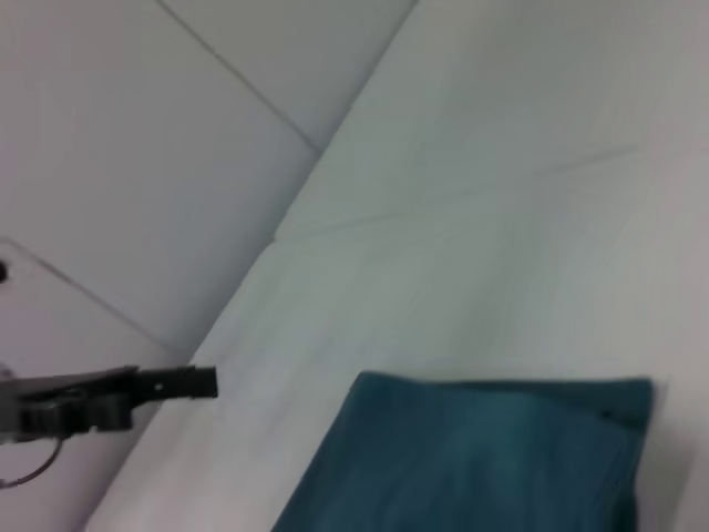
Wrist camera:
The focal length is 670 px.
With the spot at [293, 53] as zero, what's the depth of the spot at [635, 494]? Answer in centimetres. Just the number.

-75

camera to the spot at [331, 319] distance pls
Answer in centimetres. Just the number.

67

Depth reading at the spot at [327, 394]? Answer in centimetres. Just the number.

59

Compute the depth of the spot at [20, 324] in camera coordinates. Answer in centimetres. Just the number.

88

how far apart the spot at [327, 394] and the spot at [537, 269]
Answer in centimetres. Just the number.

22

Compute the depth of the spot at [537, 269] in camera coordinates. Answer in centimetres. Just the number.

48

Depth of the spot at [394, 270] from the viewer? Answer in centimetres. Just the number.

63

